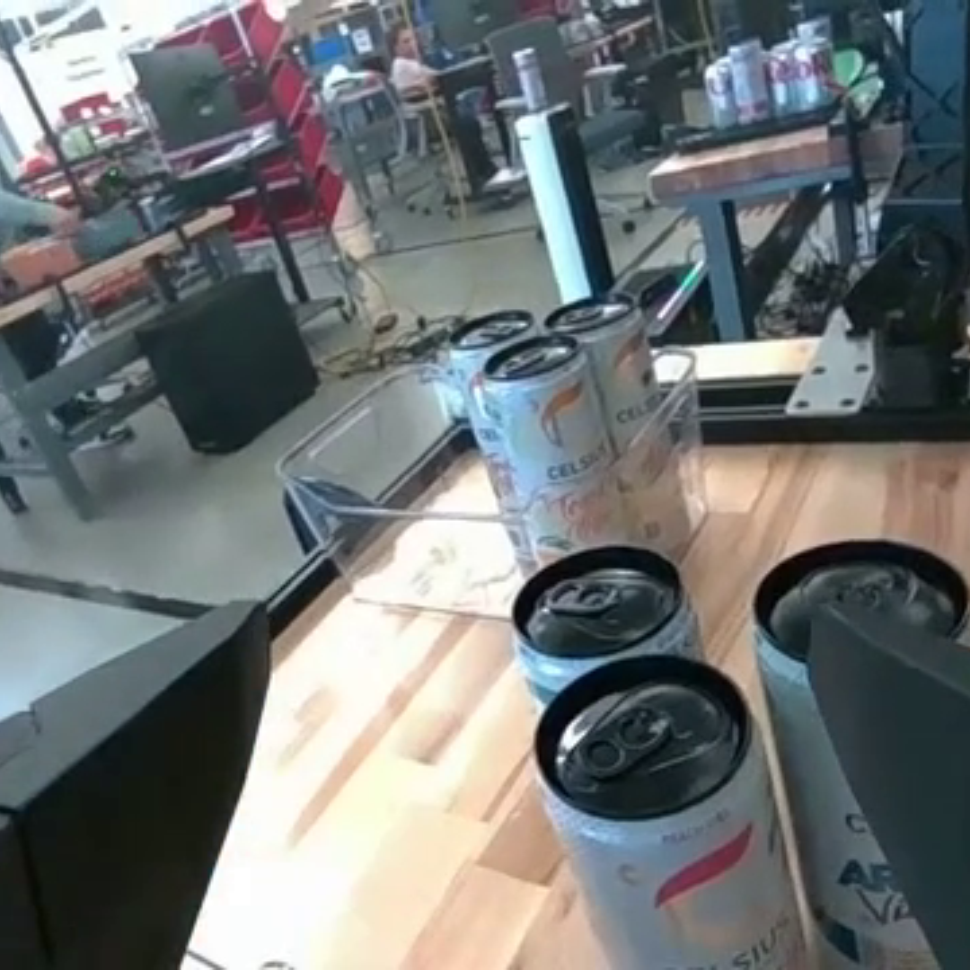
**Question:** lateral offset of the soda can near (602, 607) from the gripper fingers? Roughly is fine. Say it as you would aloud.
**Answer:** right by twenty-nine millimetres

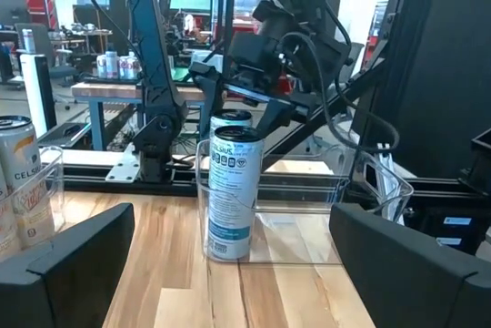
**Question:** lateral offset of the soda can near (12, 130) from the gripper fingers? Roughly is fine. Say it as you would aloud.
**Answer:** left by two hundred twenty-three millimetres

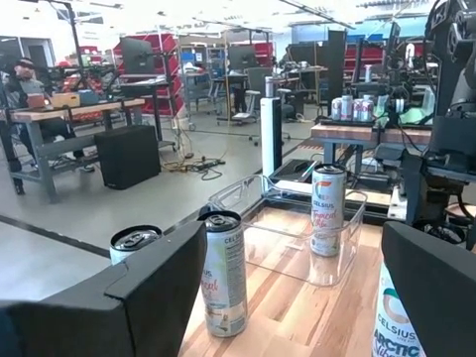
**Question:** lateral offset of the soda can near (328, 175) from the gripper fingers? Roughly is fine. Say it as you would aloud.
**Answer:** right by seventy-nine millimetres

